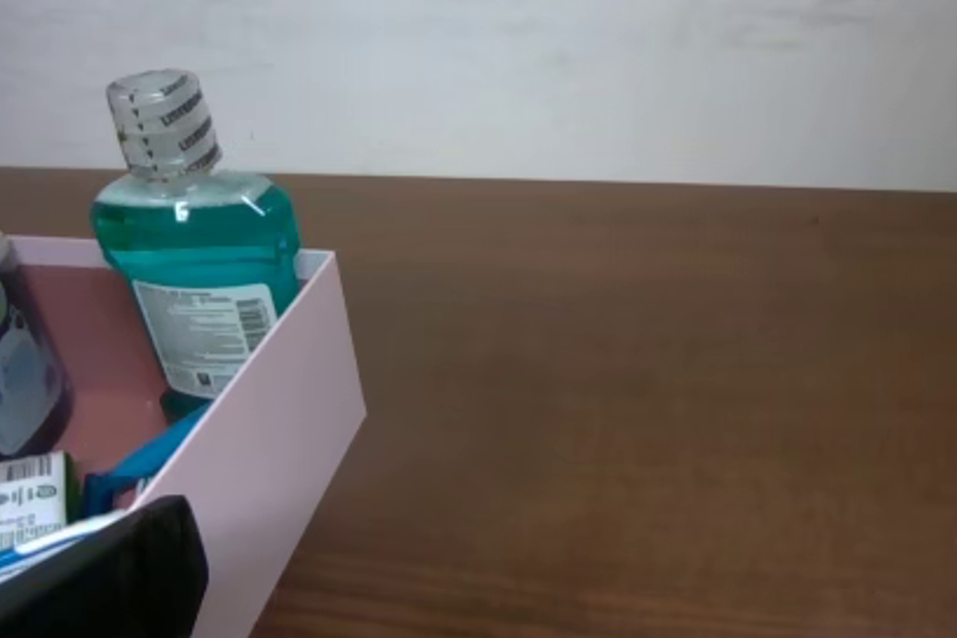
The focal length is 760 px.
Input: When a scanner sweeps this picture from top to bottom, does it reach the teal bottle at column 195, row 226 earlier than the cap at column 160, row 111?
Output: No.
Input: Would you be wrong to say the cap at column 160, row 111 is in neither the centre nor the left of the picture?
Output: Yes.
